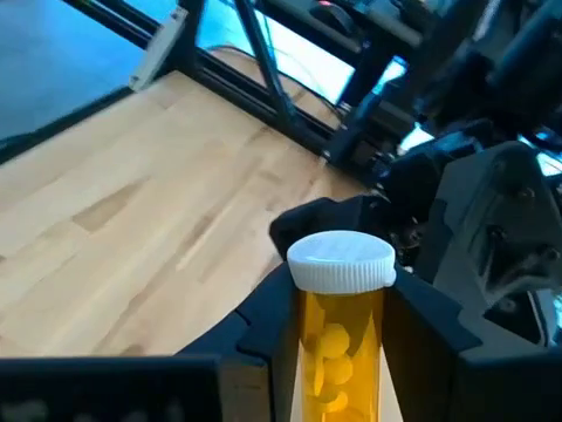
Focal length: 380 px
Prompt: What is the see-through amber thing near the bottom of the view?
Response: It is a pill bottle.

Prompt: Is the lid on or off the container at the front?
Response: The lid is on.

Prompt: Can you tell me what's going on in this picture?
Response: A dark gripper is holding an amber pill bottle with a white cap and round tablets inside, above a light wooden surface with black metal framing and equipment behind it.

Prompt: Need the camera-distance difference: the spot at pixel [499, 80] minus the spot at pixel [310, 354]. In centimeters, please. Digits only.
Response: 15.3

